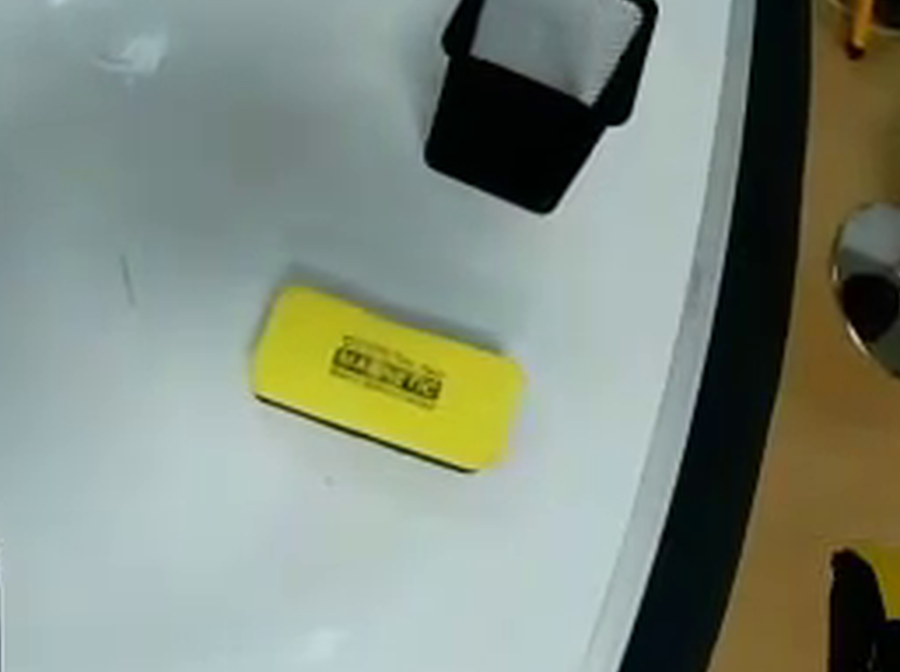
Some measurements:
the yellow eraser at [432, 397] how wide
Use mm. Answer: roughly 48 millimeters
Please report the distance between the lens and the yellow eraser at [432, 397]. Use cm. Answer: roughly 29.8 centimeters
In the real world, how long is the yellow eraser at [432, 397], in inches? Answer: roughly 4.4 inches
